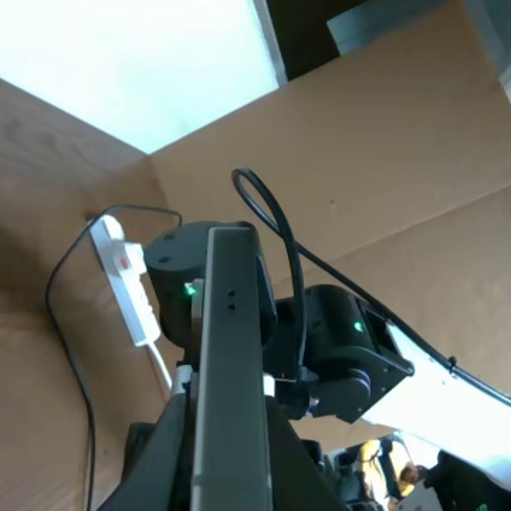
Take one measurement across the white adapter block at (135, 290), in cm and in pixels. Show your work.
Physical size ≈ 20.9 cm
Endpoints: (105, 215), (155, 340)
Size in the image = √((155 - 105)² + (340 - 215)²) = 135 px
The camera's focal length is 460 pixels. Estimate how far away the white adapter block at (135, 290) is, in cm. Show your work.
Depth = focal length × physical size / size in the image = 460 × 20.9 / 135 = 71.2 cm
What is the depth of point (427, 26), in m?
0.945
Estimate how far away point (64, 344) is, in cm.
53.7
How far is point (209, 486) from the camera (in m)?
0.064
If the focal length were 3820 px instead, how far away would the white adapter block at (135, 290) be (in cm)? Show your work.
Depth = focal length × physical size / size in the image = 3820 × 20.9 / 135 = 591.4 cm
